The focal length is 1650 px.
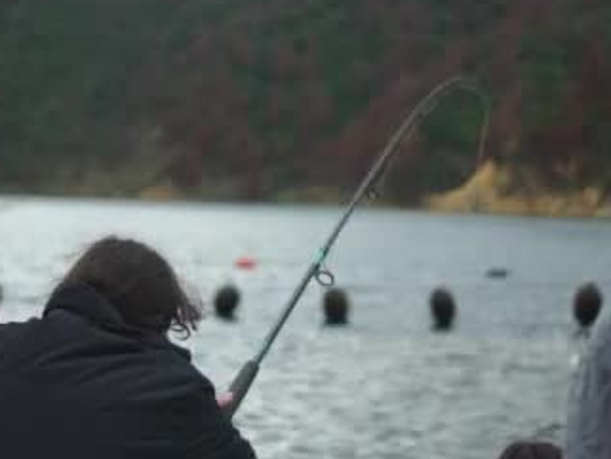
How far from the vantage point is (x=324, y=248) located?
6.37 metres

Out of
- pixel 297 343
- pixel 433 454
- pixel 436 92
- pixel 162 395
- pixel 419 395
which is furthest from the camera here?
pixel 297 343

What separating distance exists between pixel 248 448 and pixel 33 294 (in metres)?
50.8

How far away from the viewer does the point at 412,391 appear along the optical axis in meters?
28.1

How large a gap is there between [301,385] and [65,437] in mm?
24280

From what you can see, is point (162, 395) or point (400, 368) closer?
point (162, 395)

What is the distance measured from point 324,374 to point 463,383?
2.67m

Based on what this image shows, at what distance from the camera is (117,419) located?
4.08m

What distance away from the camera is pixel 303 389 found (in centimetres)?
2769

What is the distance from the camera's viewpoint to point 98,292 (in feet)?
14.1

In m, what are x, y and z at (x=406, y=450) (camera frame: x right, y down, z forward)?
(1.28, 2.80, 20.92)

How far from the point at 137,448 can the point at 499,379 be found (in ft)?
87.0

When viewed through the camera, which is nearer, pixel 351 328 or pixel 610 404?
pixel 610 404

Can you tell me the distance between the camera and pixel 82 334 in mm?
4154

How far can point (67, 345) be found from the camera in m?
4.15

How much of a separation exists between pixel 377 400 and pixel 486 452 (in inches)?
225

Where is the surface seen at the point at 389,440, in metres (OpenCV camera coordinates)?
(1.11, 2.79, 21.77)

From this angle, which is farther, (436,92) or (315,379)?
(315,379)

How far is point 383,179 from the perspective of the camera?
655cm

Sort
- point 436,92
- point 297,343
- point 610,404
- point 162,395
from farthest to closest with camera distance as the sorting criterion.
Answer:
point 297,343 → point 436,92 → point 162,395 → point 610,404

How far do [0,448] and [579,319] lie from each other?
39738 mm

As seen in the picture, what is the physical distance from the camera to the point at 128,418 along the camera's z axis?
4.08m

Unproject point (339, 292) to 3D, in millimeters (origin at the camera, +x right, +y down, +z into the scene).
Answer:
(926, 1700, 44576)
